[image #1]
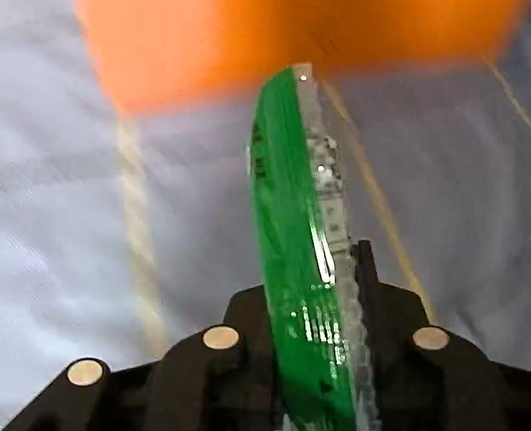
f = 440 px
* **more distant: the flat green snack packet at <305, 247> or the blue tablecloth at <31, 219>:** the blue tablecloth
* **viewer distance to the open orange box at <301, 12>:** 24.1 centimetres
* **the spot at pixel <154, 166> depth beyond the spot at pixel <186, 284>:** 3.6 centimetres
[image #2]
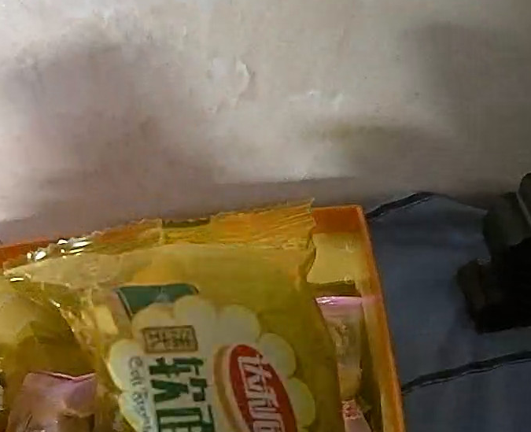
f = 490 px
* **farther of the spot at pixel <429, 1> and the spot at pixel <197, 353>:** the spot at pixel <429, 1>
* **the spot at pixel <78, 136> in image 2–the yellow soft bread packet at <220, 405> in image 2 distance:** 27.1 centimetres
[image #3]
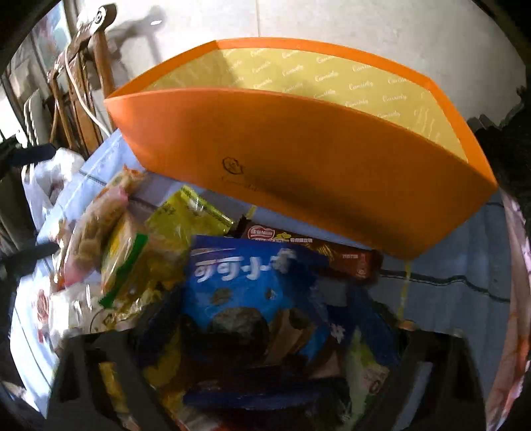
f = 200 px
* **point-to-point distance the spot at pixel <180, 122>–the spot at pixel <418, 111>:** 27.9 centimetres
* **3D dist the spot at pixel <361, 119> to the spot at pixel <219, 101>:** 7.4 centimetres
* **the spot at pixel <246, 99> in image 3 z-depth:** 9.0 centimetres
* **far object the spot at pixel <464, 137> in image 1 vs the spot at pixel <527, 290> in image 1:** the spot at pixel <464, 137> in image 1
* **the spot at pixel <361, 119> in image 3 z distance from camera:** 7.4 centimetres
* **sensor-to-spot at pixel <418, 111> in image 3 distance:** 18.3 centimetres
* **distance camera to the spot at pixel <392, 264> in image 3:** 15.2 centimetres
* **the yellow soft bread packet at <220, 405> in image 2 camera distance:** 8.3 centimetres
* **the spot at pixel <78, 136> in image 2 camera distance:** 31.0 centimetres
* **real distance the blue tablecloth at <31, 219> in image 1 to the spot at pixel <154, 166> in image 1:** 8.9 centimetres
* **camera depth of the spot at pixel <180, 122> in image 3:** 12.2 centimetres
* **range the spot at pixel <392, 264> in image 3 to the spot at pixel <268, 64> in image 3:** 30.1 centimetres
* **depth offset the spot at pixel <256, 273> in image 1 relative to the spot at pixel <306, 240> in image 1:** 18.0 centimetres
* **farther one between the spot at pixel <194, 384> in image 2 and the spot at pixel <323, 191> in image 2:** the spot at pixel <323, 191> in image 2
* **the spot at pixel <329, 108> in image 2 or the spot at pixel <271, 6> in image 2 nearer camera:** the spot at pixel <271, 6> in image 2
